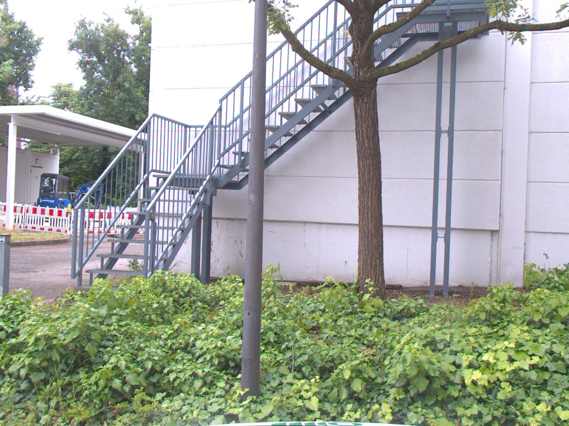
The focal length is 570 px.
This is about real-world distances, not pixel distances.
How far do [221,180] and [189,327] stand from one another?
17.0ft

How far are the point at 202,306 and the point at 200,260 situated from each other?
11.4 feet

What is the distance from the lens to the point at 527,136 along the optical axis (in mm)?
9114

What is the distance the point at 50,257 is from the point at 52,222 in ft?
40.0

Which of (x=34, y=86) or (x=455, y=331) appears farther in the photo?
(x=34, y=86)

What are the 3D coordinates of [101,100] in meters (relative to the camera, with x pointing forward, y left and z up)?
(36.21, 11.56, 6.76)

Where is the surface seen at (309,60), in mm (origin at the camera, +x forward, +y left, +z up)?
(5239, -233, 1326)

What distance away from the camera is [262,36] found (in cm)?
334

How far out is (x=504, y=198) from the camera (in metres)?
9.13

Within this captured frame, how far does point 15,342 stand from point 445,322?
322 centimetres

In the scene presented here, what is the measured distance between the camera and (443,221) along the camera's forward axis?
929cm

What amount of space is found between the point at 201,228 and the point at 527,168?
17.7 ft

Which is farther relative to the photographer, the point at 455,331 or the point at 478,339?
the point at 455,331

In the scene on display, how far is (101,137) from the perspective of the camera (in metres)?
29.5

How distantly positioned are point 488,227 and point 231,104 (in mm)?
4851

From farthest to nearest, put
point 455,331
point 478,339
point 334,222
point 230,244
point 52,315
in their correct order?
point 230,244
point 334,222
point 52,315
point 455,331
point 478,339

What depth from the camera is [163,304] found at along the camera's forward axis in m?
5.20

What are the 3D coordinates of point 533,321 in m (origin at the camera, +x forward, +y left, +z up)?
(4.28, -1.86, -0.77)

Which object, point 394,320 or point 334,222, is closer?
point 394,320

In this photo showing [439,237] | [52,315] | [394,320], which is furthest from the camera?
[439,237]

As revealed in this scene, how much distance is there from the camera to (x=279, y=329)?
428cm

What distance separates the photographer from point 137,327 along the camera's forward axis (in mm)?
4725

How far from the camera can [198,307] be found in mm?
5420
